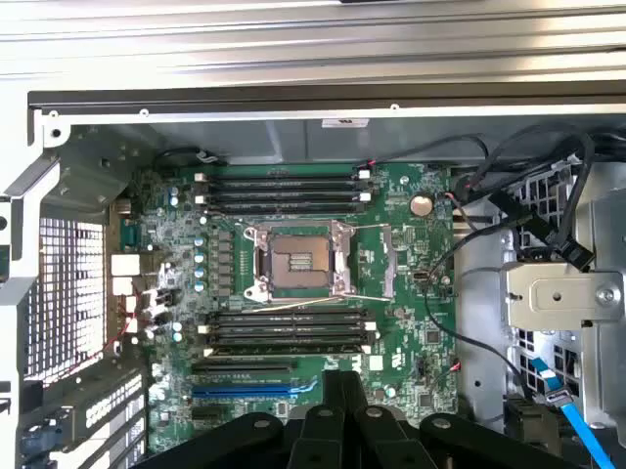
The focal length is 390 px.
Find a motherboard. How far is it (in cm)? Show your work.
Position in the image: (284, 274)
Edge pixels: (136, 311), (451, 288)
Size in the image = √((451 − 136)² + (311 − 288)²) = 316 px
Real size ≈ 28.9 cm
Depth = focal length × real size / size in the image = 390 × 28.9 / 316 = 35.7 cm
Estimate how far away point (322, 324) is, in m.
0.352
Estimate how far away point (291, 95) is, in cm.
21.0
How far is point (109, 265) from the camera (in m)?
0.327
